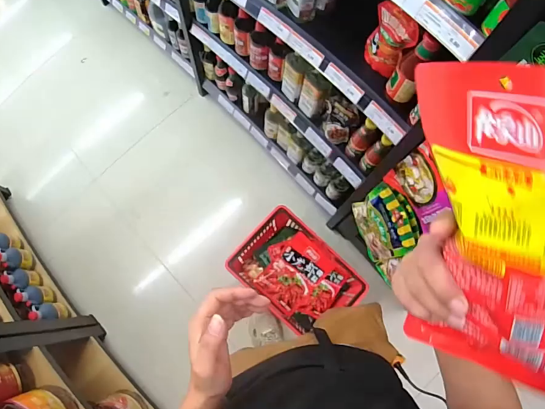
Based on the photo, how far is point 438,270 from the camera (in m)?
0.261

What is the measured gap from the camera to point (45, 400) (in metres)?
0.640

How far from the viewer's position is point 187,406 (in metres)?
0.375

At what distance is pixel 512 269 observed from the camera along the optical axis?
0.656 feet

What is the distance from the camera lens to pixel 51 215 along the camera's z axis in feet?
4.592

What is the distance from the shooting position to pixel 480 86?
0.619 feet

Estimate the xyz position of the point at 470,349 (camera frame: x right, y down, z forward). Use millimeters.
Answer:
(173, 119, 275)

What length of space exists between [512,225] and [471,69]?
9.3 cm

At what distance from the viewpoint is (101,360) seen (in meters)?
1.142

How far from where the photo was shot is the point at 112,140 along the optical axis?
1509mm

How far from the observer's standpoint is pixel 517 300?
20.5 centimetres

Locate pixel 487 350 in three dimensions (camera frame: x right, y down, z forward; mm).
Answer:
(180, 114, 258)

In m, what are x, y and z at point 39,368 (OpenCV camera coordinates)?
(-0.595, 0.410, 0.765)
